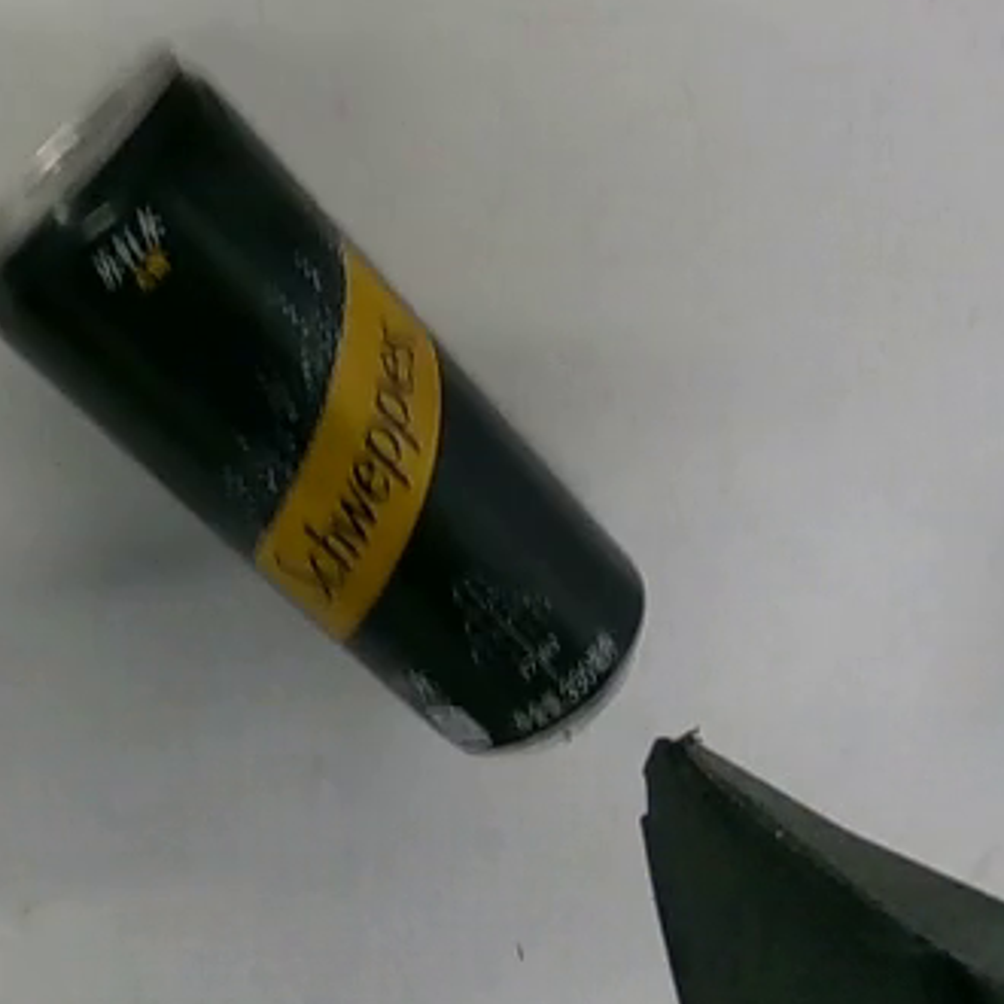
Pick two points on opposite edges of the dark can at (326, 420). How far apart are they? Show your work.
Physical span ≈ 5.2 cm
Edge pixels: (212, 525), (425, 330)
Span in the image = √((425 - 212)² + (525 - 330)²) = 289 px
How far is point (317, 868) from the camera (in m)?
0.293
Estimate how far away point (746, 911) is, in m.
0.111
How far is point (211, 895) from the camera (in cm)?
28.3
